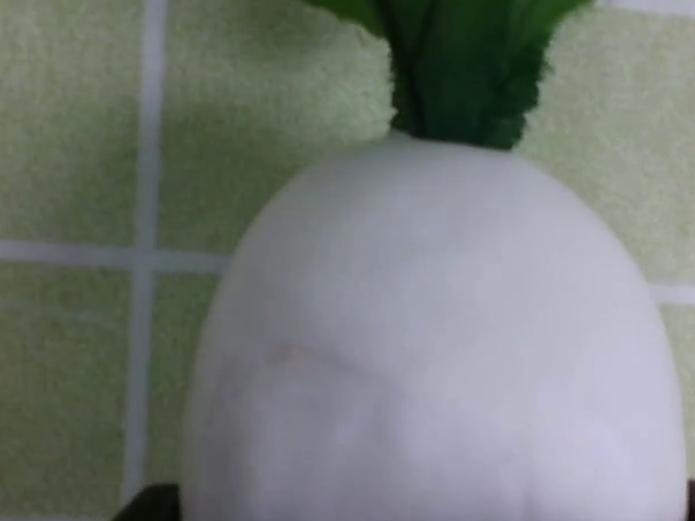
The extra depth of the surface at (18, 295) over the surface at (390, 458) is 4.7 inches.
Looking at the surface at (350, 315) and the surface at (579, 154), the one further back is the surface at (579, 154).
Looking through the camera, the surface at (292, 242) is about 3.8 inches away.
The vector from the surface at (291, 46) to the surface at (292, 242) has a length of 4.2 inches.
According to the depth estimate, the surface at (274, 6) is 7.7 inches from the camera.
